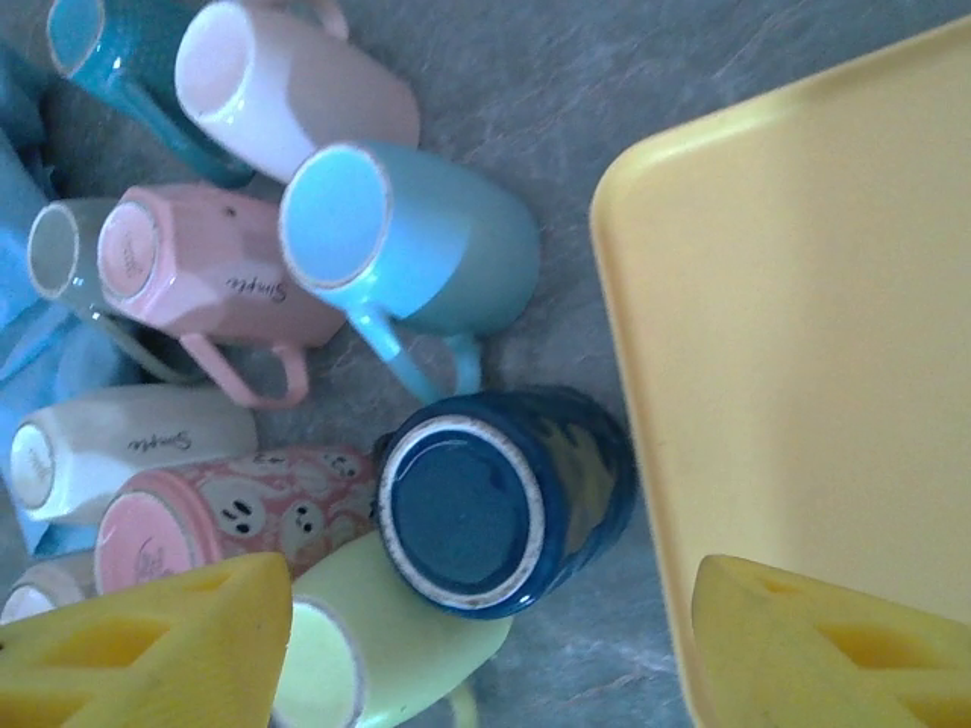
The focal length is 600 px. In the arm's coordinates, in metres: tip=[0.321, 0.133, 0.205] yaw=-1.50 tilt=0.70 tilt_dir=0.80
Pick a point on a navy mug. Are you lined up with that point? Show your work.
Navy mug: at (499, 501)
Going straight down, the gripper lands at: (704, 458)
Offset right in the picture ≈ -0.056 m
Offset up in the picture ≈ -0.010 m
Picture right, in the arm's axes = (cos(yaw), sin(yaw)) = (cos(-1.50), sin(-1.50)) = (0.071, -0.997)
Picture up, in the arm's axes = (-sin(yaw), cos(yaw)) = (0.997, 0.071)
Move = offset right × picture right + offset up × picture up = -0.056 × (0.071, -0.997) + (-0.010) × (0.997, 0.071) = (-0.014, 0.055) m
New position = tip + move = (0.321, 0.133) + (-0.014, 0.055) = (0.307, 0.188) m
Distance to move = √((-0.014)² + 0.055²) = 0.057 m
Lined up (within 0.02 m)? 0.057 ≥ 0.02, so no
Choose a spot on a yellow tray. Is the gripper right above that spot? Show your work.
Yellow tray: at (820, 332)
Going straight down, the gripper lands at: (704, 458)
Offset right in the picture ≈ 0.045 m
Offset up in the picture ≈ 0.052 m
Picture right, in the arm's axes = (cos(yaw), sin(yaw)) = (cos(-1.50), sin(-1.50)) = (0.071, -0.997)
Picture up, in the arm's axes = (-sin(yaw), cos(yaw)) = (0.997, 0.071)
Move = offset right × picture right + offset up × picture up = 0.045 × (0.071, -0.997) + 0.052 × (0.997, 0.071) = (0.055, -0.041) m
New position = tip + move = (0.321, 0.133) + (0.055, -0.041) = (0.376, 0.092) m
Distance to move = √(0.055² + (-0.041)²) = 0.069 m
Lined up (within 0.02 m)? 0.069 ≥ 0.02, so no
